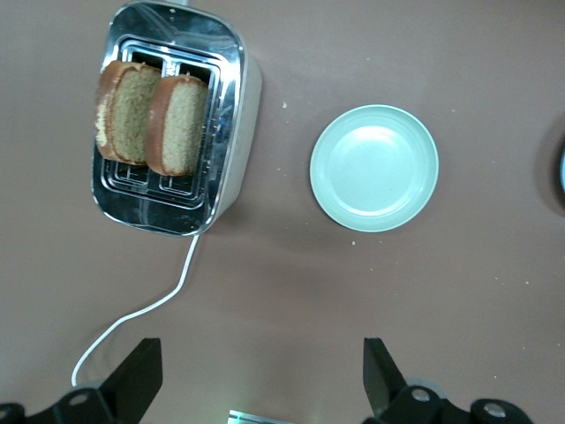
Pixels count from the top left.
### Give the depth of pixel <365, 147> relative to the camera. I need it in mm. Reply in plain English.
The camera sees pixel <365, 147> at a depth of 543 millimetres.

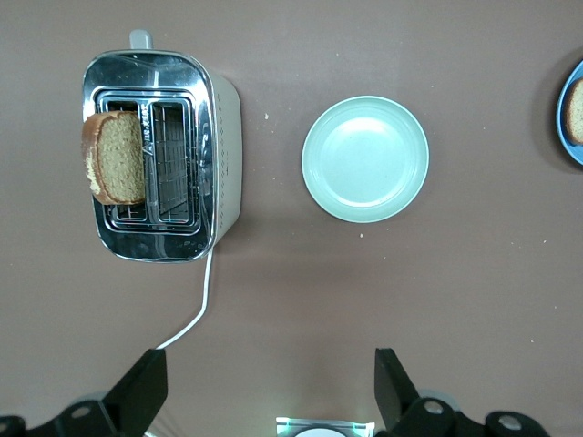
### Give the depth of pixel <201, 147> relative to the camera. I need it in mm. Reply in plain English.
The camera sees pixel <201, 147> at a depth of 403 millimetres.

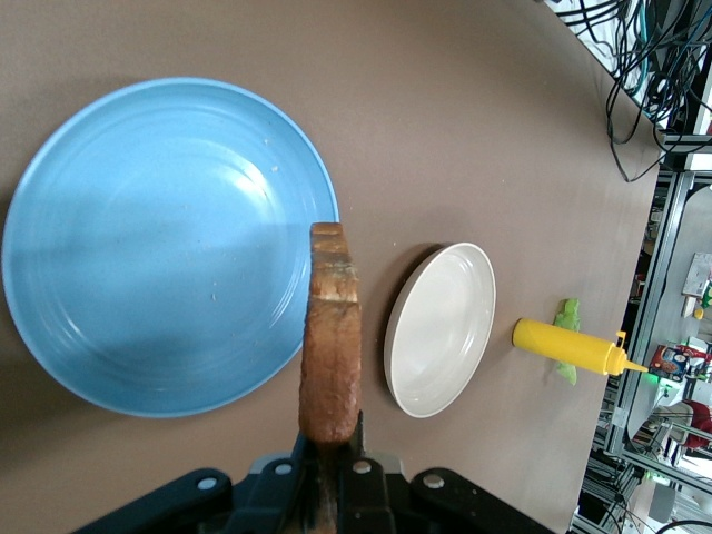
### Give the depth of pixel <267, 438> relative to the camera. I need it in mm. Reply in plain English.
The camera sees pixel <267, 438> at a depth of 360 millimetres.

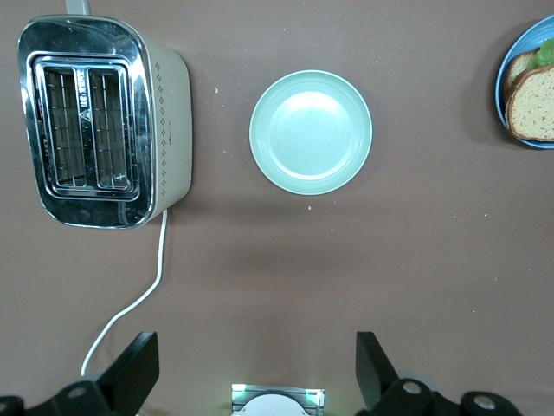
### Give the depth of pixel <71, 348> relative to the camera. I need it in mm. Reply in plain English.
The camera sees pixel <71, 348> at a depth of 695 millimetres.

